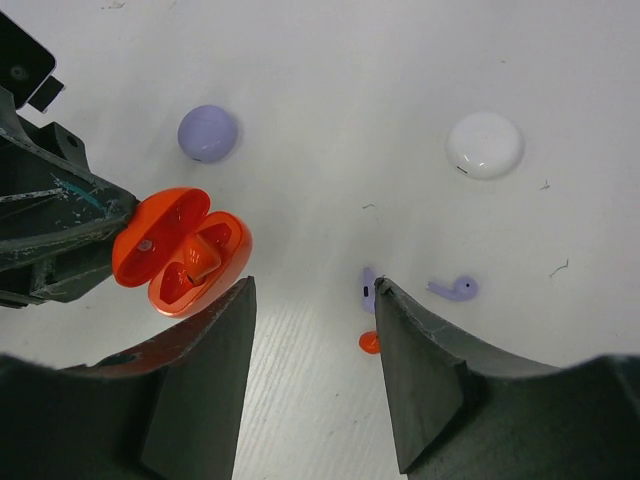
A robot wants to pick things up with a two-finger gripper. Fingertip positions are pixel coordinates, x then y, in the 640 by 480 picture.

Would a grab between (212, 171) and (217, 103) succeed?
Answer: Yes

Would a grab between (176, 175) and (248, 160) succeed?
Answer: No

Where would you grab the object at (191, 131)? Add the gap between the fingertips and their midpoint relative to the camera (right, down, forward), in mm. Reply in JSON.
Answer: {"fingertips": [[180, 165], [241, 110]], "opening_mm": 70, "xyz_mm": [-93, -88, 332]}

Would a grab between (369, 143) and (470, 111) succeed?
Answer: No

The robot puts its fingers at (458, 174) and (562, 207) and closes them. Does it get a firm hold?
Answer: No

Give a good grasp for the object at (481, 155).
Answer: [[434, 135], [532, 165]]

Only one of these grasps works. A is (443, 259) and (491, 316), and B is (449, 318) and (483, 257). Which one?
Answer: A

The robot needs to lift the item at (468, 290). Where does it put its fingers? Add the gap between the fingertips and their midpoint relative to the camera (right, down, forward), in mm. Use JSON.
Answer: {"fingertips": [[447, 264], [482, 314]], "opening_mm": 40, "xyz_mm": [98, 32, 263]}

